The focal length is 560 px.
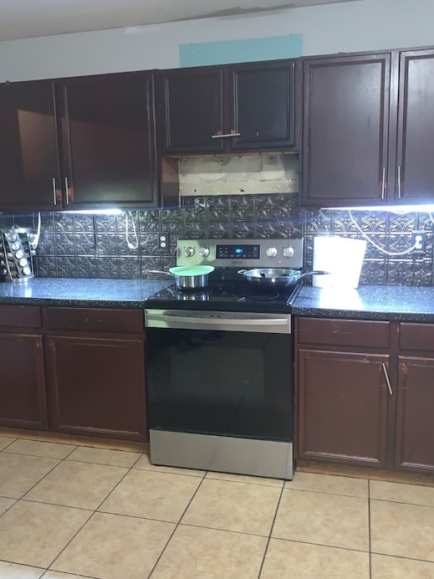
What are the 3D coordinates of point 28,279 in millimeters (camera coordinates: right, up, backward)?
(-1233, 69, -3634)

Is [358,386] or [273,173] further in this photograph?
[273,173]

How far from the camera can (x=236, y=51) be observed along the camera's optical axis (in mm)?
3207

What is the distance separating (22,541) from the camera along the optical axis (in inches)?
93.1

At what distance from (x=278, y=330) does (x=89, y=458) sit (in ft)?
4.25

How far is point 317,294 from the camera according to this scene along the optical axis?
298 cm

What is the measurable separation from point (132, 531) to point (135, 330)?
0.99 metres

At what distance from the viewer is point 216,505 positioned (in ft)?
8.59

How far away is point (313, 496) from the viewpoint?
269cm

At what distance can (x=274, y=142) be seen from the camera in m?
2.93

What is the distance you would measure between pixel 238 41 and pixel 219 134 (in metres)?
0.64

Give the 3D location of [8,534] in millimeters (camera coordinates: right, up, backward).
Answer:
(-901, -1058, -2415)

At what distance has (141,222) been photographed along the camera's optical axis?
138 inches

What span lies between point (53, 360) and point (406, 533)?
77.3 inches

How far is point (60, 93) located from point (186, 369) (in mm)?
1730

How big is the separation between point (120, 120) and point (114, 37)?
66cm

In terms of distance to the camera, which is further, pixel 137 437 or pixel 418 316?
pixel 137 437

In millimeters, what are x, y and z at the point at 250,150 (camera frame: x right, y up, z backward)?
(177, 738, -2964)

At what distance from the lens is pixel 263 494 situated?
8.92ft

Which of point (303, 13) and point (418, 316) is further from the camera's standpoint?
point (303, 13)

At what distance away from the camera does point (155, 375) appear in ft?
9.60
